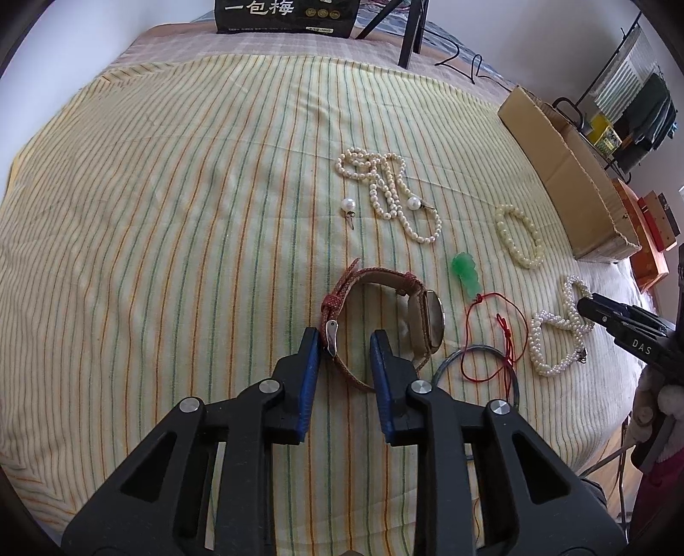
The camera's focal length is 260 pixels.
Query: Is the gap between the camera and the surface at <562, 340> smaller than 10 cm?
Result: no
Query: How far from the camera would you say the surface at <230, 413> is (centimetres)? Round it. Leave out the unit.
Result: 7
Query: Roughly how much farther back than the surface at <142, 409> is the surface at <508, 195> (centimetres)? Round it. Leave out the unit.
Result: 12
